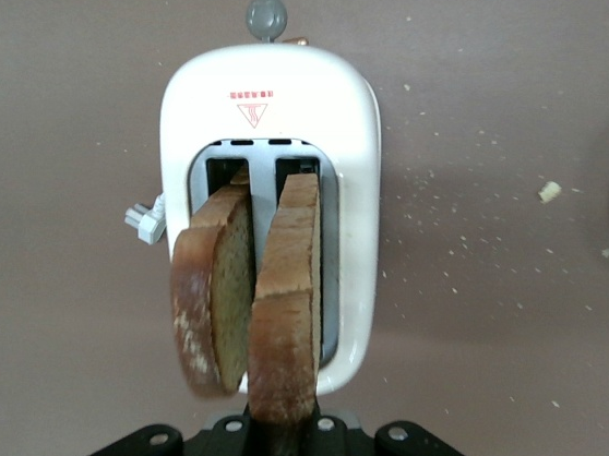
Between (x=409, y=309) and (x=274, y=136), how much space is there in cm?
26.1

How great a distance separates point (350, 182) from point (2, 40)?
15.30 inches

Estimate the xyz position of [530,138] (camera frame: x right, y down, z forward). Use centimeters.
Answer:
(19.7, -7.8, 36.3)

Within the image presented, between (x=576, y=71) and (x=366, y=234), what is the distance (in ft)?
0.823

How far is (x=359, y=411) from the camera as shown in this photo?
0.465 meters

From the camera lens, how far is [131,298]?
467 mm

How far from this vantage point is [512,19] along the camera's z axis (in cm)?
34.1

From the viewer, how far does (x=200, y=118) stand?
9.25 inches

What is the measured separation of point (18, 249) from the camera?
471 mm

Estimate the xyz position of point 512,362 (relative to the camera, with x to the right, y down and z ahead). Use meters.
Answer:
(0.212, 0.137, 0.423)

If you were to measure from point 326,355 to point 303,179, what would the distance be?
116mm

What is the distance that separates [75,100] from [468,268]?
1.356ft

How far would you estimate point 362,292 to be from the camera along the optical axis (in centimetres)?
25.6

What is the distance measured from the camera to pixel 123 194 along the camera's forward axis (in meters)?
0.433

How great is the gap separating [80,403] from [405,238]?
44.2cm

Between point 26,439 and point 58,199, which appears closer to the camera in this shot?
point 58,199

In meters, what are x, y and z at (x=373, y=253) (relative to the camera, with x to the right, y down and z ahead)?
(0.042, 0.016, 0.256)

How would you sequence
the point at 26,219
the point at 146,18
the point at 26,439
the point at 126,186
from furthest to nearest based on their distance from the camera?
1. the point at 26,439
2. the point at 26,219
3. the point at 126,186
4. the point at 146,18

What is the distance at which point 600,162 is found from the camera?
0.359 metres

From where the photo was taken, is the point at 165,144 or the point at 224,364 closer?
the point at 224,364

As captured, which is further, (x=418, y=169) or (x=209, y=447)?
(x=418, y=169)

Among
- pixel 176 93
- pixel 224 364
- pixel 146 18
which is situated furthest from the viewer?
pixel 146 18

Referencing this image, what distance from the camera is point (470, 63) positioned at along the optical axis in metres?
0.355
